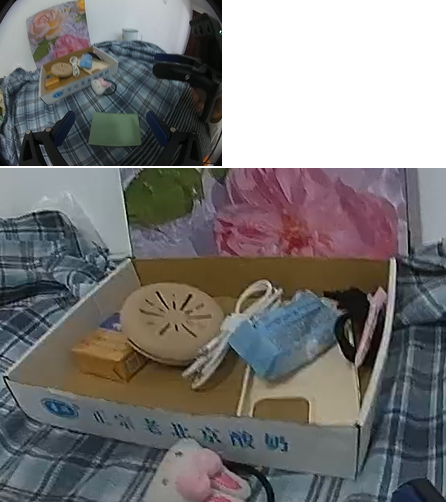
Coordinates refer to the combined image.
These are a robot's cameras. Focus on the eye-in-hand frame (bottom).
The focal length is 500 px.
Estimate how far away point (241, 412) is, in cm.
29.0
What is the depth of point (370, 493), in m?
0.223
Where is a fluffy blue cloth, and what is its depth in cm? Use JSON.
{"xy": [289, 328], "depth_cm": 30.6}
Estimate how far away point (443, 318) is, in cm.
32.1
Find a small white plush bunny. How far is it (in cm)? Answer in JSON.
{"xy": [196, 485], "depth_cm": 23.2}
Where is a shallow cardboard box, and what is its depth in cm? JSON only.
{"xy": [204, 424], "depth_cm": 25.8}
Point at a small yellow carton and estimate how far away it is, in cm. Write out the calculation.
Pixel: (109, 356)
Endpoints: (89, 375), (128, 340)
Size in pixels = sqrt((128 - 89)^2 + (375 - 340)^2) = 52 px
Actual size ≈ 4.0 cm
Distance from the camera = focal length * actual size / size in pixels = 500 * 4.0 / 52 = 38.5 cm
